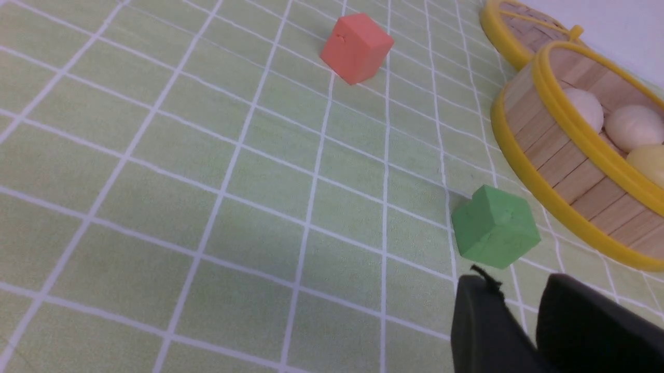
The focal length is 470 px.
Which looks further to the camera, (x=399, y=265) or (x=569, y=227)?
(x=569, y=227)

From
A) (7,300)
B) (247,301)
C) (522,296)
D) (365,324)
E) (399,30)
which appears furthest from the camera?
(399,30)

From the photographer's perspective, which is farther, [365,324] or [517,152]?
[517,152]

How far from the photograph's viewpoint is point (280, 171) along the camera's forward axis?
0.872 feet

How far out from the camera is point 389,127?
13.64 inches

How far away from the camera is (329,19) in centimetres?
41.1

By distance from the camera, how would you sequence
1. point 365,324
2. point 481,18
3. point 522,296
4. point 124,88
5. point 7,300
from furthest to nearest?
point 481,18 > point 522,296 > point 124,88 > point 365,324 > point 7,300

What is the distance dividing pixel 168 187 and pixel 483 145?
270 millimetres

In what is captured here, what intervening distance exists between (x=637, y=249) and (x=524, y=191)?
9.5 cm

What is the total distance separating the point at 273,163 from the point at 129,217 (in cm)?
8.7

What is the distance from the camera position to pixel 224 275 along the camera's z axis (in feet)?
0.682

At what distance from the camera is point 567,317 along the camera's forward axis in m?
0.098

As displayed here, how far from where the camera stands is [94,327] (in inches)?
6.73

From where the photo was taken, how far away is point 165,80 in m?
0.270

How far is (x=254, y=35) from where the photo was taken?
34.1 cm

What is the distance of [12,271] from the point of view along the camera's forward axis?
0.559ft

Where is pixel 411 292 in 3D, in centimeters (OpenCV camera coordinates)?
(4.1, 5.5, 25.3)

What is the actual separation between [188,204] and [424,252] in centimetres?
13.8

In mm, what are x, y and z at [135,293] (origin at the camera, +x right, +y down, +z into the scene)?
(-78, 40, 186)

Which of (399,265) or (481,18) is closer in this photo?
(399,265)

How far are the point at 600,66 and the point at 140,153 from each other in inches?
18.37

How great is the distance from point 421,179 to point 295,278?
13.6 centimetres

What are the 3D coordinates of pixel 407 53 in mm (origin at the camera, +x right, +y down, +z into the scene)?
(69, -132, 443)
